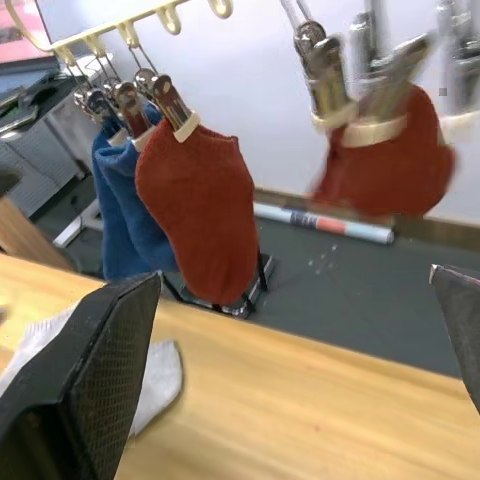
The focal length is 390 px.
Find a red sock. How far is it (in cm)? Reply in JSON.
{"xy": [195, 185], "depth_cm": 29.1}
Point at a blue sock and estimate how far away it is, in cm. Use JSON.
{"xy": [117, 160], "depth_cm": 28.5}
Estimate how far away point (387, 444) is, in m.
0.27
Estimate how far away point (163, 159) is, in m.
0.27
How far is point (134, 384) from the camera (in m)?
0.08
